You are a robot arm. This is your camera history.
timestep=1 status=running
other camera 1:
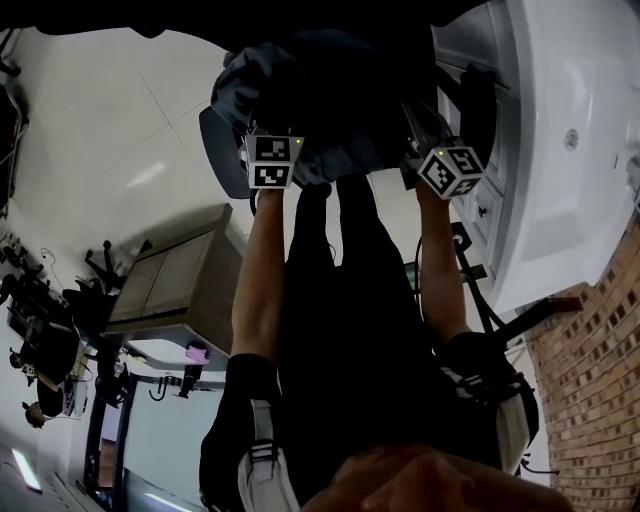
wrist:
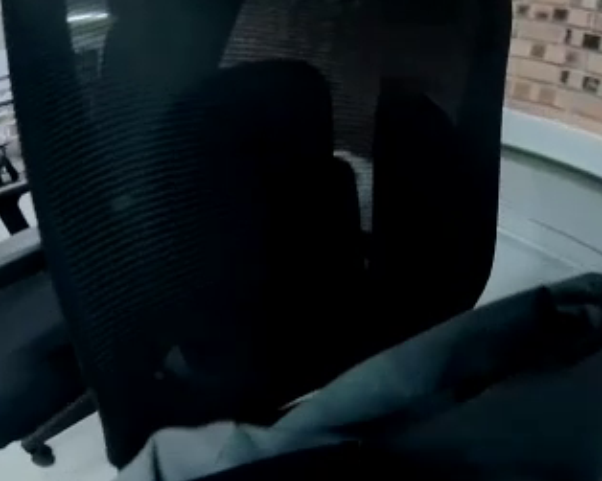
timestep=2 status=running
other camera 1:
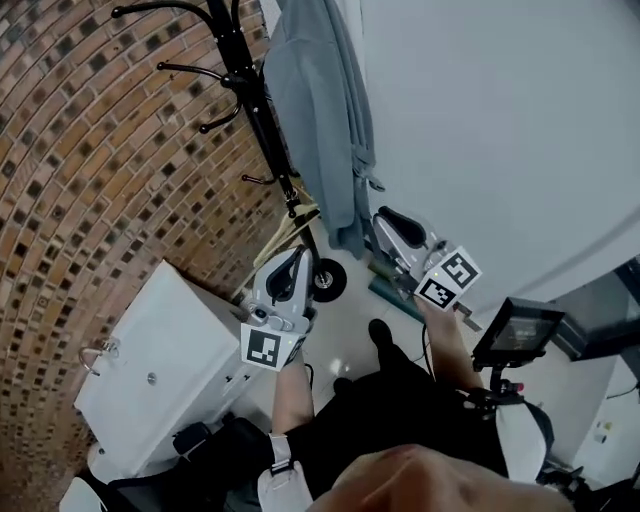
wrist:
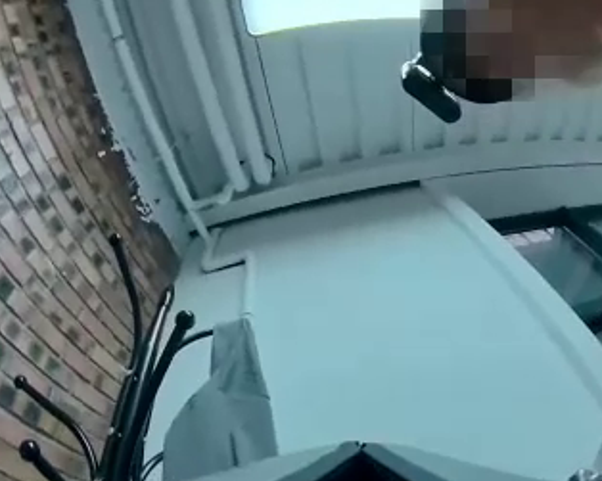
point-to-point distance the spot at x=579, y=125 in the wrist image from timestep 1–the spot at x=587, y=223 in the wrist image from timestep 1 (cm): 56.0
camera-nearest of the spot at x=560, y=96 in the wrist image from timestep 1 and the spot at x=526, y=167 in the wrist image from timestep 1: spot at x=526, y=167 in the wrist image from timestep 1
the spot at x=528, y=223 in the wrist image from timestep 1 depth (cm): 37.1
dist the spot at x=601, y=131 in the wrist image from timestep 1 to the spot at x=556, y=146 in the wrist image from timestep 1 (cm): 56.4
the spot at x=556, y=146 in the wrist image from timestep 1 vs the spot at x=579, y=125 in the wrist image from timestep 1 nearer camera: spot at x=556, y=146 in the wrist image from timestep 1
